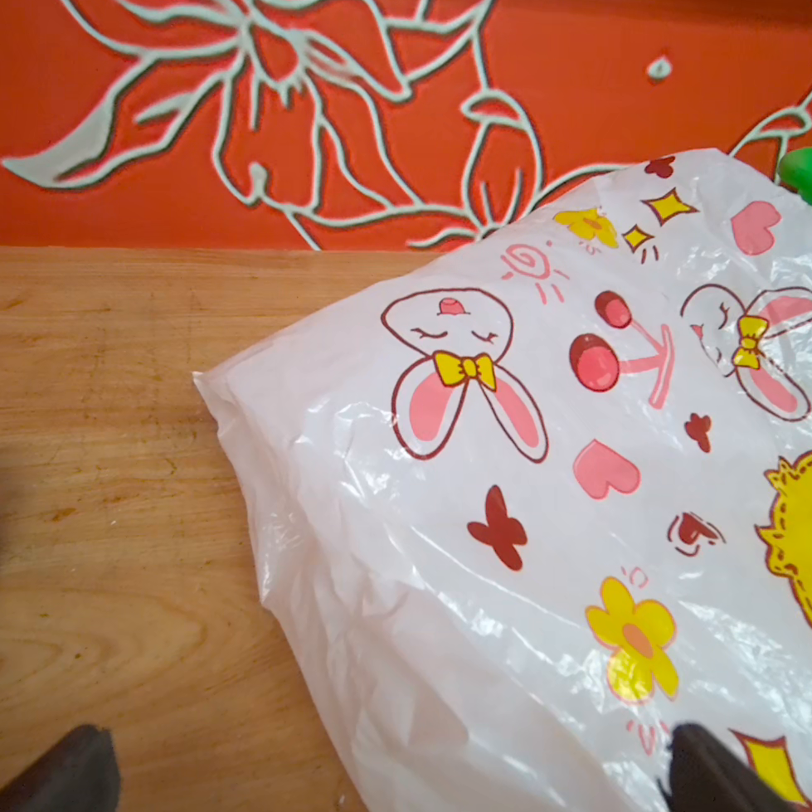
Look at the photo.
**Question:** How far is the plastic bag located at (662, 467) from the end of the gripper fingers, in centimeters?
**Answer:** Approximately 15.8 cm

